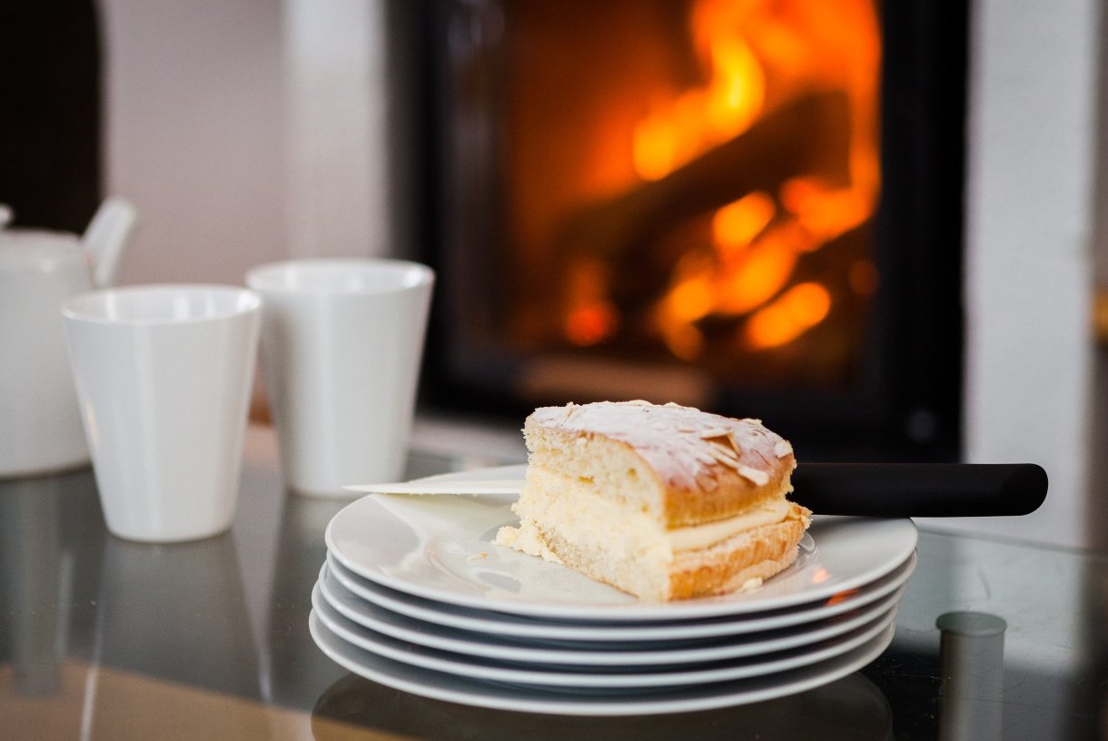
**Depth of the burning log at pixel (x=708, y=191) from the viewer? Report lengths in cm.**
159 cm

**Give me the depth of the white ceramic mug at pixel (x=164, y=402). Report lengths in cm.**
74 cm

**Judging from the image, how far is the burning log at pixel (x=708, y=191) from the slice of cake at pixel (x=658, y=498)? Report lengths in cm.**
99 cm

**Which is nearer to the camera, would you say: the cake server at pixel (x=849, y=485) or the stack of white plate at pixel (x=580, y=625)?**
the stack of white plate

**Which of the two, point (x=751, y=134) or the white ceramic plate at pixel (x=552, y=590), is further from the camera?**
point (x=751, y=134)

